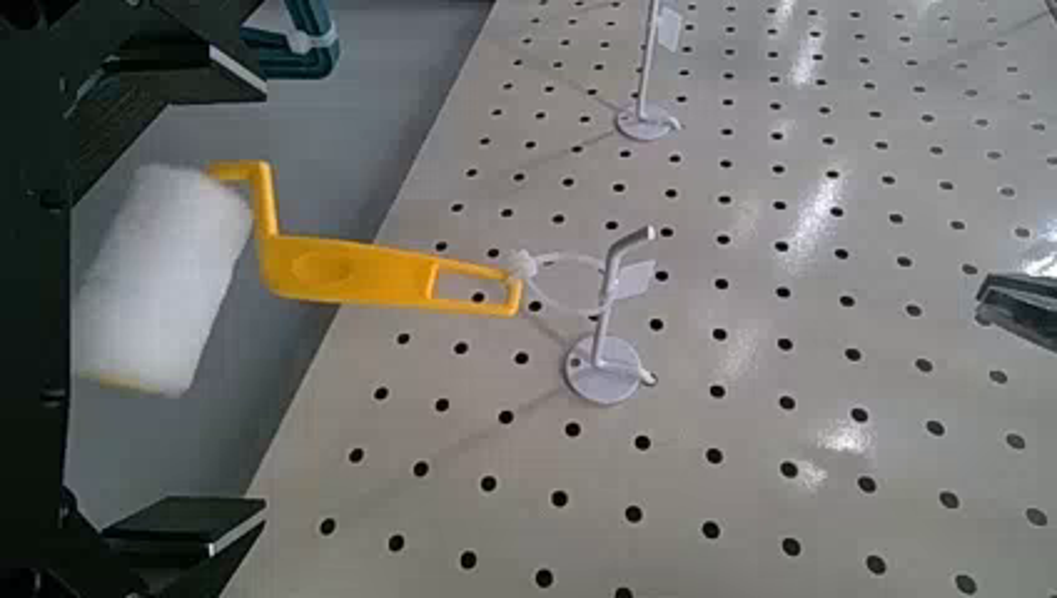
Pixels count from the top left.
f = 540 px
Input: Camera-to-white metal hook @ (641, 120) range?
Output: The range from the camera to the white metal hook @ (641, 120) is 33.1cm.
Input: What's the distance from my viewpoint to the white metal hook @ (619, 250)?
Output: The estimated depth of the white metal hook @ (619, 250) from the camera is 15.9cm.
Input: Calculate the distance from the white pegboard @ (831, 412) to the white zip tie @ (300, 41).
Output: distance from the white pegboard @ (831, 412) to the white zip tie @ (300, 41) is roughly 26.7cm
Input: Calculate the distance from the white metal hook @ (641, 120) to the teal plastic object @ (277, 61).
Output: As the crow flies, the white metal hook @ (641, 120) to the teal plastic object @ (277, 61) is 20.4cm.
